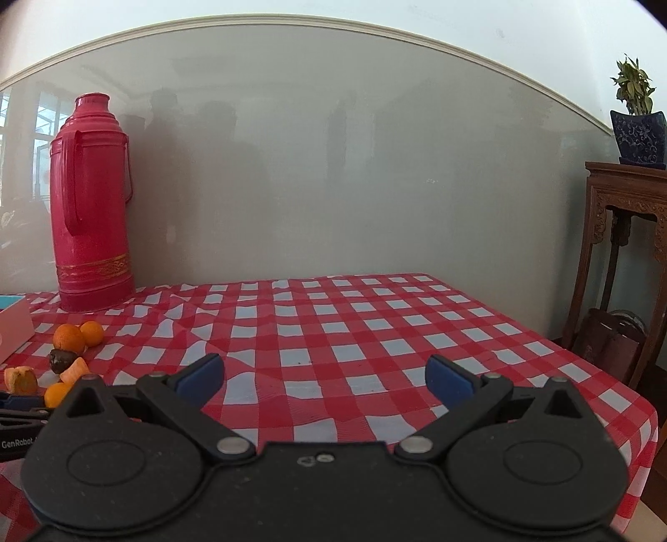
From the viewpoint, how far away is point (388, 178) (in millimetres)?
599

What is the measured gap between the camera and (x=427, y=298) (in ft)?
1.588

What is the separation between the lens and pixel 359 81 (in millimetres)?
533

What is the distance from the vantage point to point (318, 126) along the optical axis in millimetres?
544

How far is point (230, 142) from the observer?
52.0 cm

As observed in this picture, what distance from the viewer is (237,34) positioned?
45.4cm

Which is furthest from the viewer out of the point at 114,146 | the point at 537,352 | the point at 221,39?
the point at 221,39

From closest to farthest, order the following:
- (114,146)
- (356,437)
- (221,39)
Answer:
1. (356,437)
2. (114,146)
3. (221,39)

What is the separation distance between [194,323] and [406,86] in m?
0.608

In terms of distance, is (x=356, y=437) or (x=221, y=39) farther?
(x=221, y=39)

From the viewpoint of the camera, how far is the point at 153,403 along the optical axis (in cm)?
6.9

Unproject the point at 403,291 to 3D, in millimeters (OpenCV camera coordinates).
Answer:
(133, 13, 522)

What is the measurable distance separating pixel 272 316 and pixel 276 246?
0.213 metres

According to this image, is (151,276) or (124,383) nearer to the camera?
(124,383)

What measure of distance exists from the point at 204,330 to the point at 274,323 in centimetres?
9.1

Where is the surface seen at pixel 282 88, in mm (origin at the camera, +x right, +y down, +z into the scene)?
(-84, -375, 510)

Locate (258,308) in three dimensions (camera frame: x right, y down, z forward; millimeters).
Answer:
(-97, 36, 437)

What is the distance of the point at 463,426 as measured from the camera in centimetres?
6.2

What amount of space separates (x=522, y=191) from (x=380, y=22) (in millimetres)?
552

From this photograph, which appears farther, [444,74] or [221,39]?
[444,74]

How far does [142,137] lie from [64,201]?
8.95 inches

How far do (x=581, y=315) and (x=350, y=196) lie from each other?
89.5 cm

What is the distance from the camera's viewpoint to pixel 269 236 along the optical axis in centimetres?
58.1
